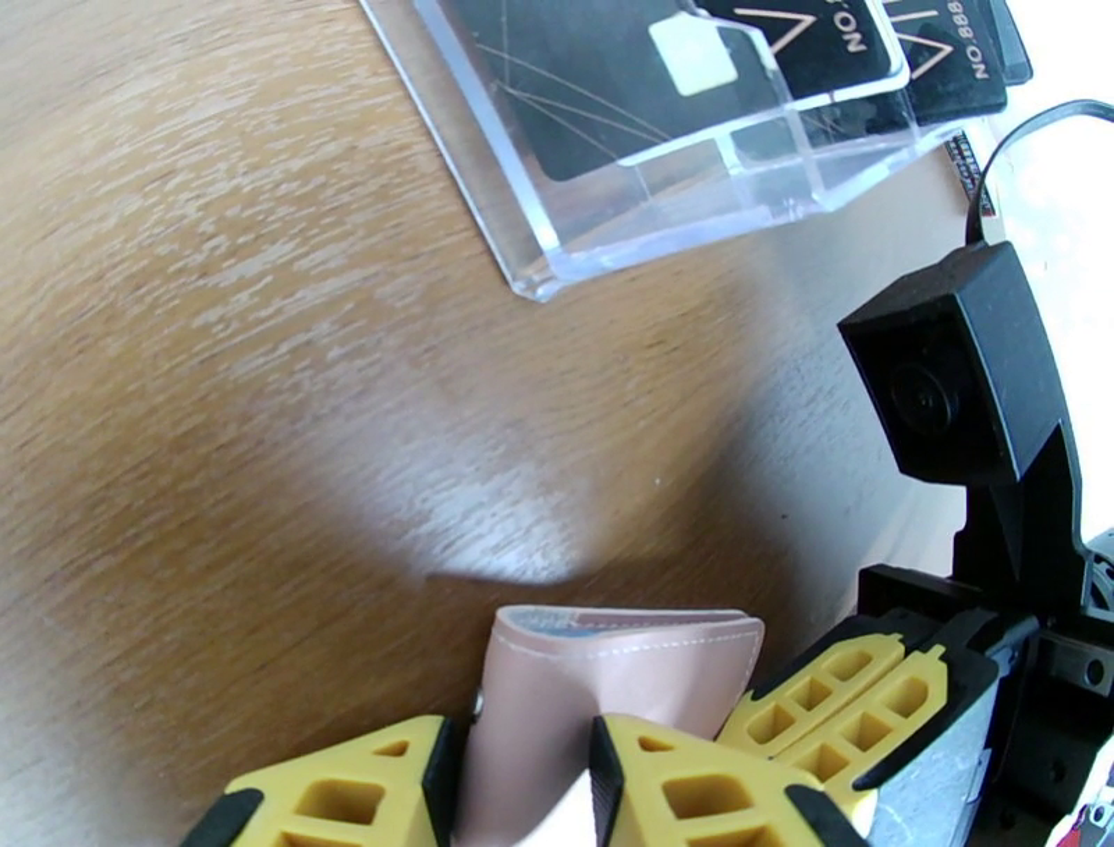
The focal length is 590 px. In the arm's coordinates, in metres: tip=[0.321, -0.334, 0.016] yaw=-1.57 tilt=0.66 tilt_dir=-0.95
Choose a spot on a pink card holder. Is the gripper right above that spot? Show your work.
Pink card holder: at (612, 654)
Where the gripper would land: (548, 727)
Offset right in the image ≈ 0.006 m
Offset up in the image ≈ 0.017 m
Image right, in the arm's axes = (cos(yaw), sin(yaw)) = (cos(-1.57), sin(-1.57)) = (0.001, -1.000)
Image up, in the arm's axes = (-sin(yaw), cos(yaw)) = (1.000, 0.001)
Move = offset right × image right + offset up × image up = 0.006 × (0.001, -1.000) + 0.017 × (1.000, 0.001) = (0.017, -0.006) m
New position = tip + move = (0.321, -0.334) + (0.017, -0.006) = (0.338, -0.340) m
Distance to move = √(0.017² + (-0.006)²) = 0.018 m
Lined up (within 0.02 m)? 0.018 < 0.02, so yes
